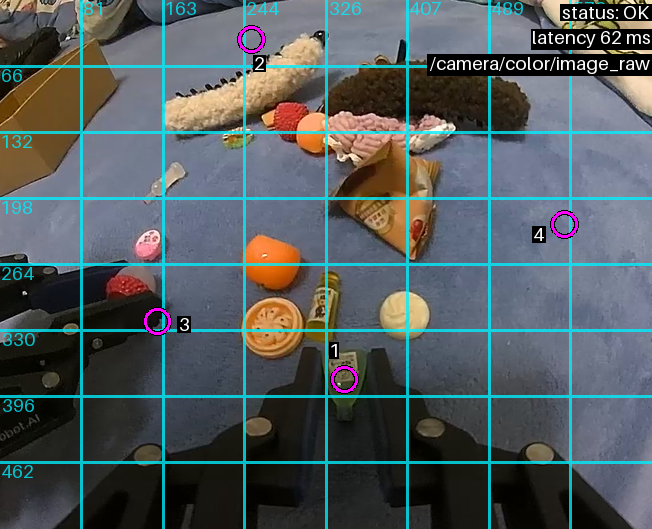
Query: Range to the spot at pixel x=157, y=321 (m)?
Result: 0.153
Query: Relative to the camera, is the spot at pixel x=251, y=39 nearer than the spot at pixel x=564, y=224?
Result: No
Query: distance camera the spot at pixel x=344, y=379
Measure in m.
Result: 0.120
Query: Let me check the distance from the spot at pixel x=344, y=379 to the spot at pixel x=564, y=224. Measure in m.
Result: 0.128
